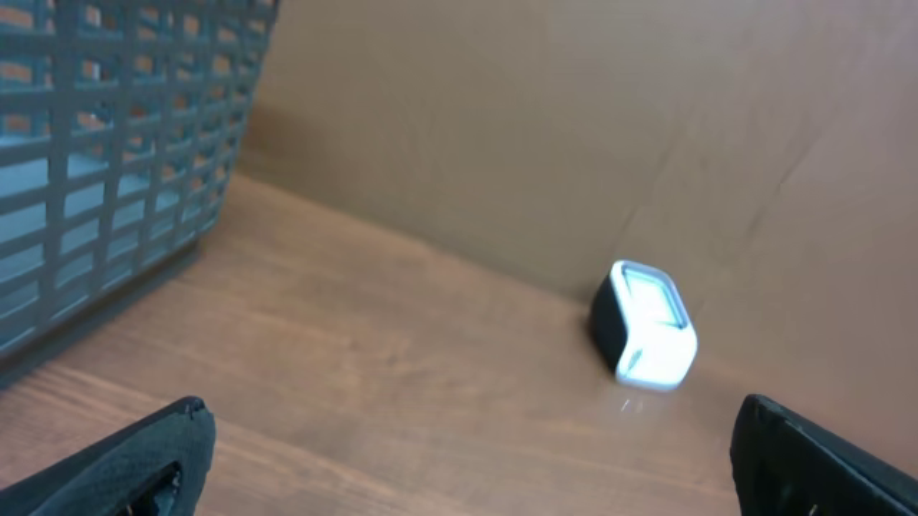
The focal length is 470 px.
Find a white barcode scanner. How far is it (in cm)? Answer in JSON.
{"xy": [641, 328], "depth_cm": 49.3}
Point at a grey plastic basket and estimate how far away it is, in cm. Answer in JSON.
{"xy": [129, 72], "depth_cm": 23.6}
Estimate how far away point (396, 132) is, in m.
0.608
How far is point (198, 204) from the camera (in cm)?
37.6
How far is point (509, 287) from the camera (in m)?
0.620
